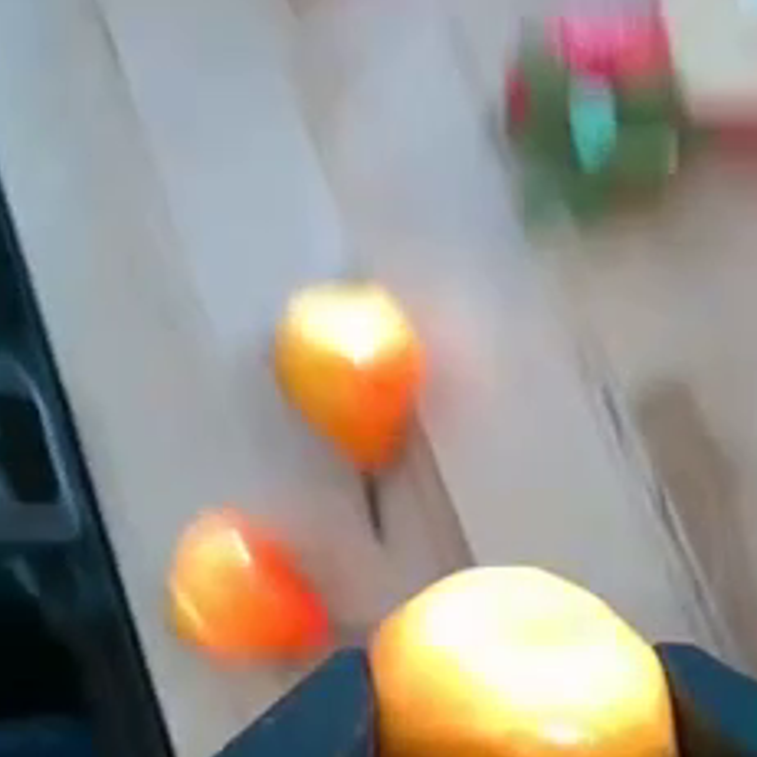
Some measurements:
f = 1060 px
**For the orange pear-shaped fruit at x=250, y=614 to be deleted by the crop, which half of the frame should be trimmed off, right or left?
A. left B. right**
A.

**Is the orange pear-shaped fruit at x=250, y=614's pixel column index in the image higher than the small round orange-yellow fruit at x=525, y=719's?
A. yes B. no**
B.

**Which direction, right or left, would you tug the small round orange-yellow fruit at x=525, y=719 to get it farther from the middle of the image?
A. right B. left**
A.

